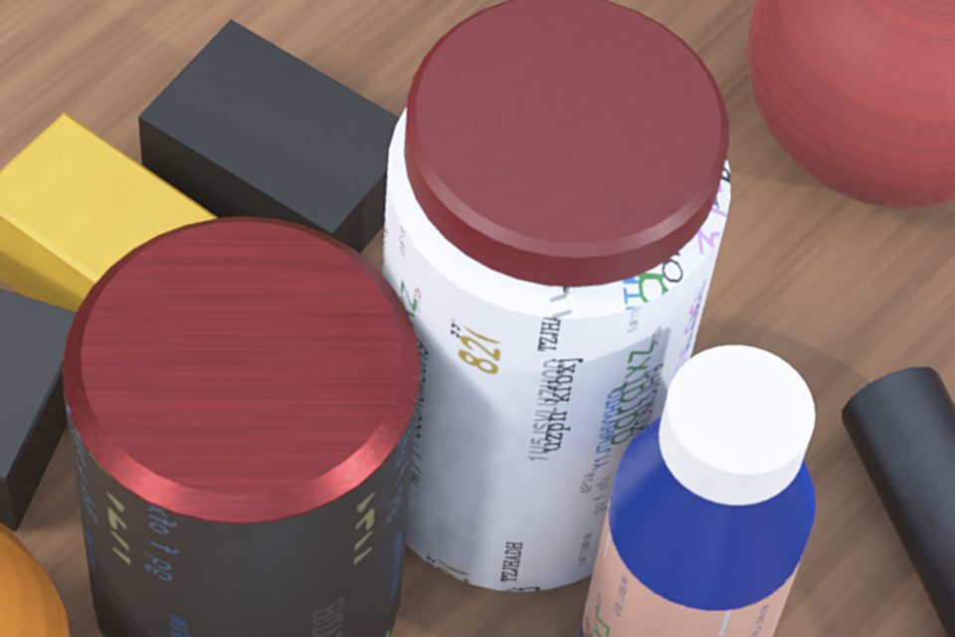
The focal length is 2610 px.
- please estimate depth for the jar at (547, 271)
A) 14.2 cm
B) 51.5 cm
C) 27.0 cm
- B
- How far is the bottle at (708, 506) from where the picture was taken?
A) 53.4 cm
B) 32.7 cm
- A
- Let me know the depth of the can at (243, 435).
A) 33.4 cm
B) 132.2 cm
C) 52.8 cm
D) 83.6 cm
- C
